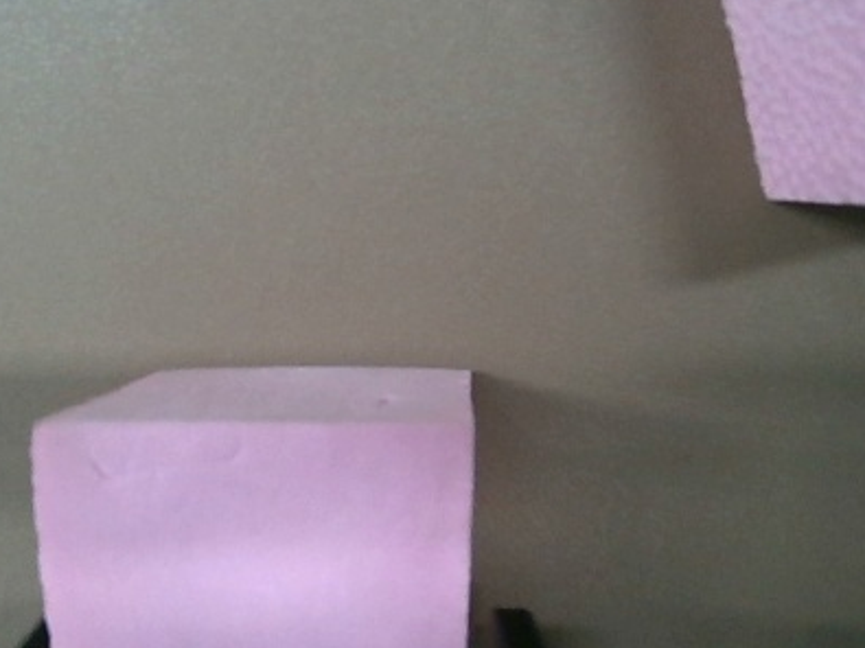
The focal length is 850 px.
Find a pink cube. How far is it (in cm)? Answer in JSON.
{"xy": [259, 568], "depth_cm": 11.9}
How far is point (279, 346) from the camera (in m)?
0.170
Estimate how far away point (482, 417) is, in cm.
16.6
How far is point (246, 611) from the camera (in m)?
0.120
